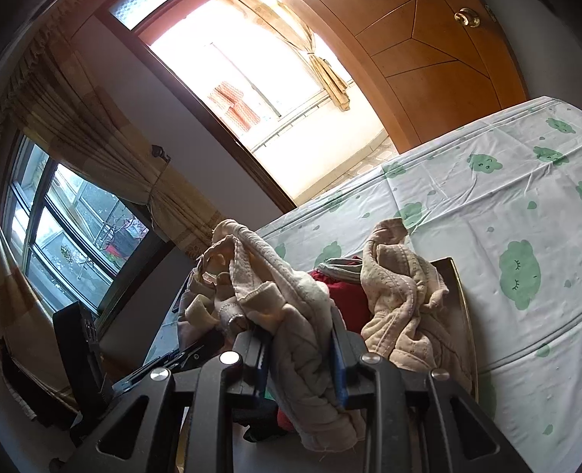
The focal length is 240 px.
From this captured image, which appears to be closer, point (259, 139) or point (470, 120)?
point (470, 120)

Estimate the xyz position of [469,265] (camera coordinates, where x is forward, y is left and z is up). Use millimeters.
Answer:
(170, -164, -24)

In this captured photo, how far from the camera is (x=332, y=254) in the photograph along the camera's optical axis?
325 mm

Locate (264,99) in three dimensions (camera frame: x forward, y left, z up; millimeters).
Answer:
(2193, 289, 1465)

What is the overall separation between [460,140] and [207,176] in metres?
1.02

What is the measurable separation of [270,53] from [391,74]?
1.84 m

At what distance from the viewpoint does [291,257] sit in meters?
0.39

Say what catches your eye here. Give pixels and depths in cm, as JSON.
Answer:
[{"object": "crumpled beige garment", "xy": [404, 306], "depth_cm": 11.8}, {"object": "cream bra", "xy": [293, 306], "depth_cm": 9.7}]

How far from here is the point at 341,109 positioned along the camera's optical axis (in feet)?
7.60

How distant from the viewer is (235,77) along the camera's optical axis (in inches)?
77.23

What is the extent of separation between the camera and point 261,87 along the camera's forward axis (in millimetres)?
2132

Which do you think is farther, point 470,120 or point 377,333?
point 470,120

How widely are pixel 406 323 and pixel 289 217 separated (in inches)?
16.58

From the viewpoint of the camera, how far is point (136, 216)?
3.482 feet

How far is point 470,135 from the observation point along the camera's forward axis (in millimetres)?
289

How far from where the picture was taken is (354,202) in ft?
1.27

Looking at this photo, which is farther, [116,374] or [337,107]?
[337,107]
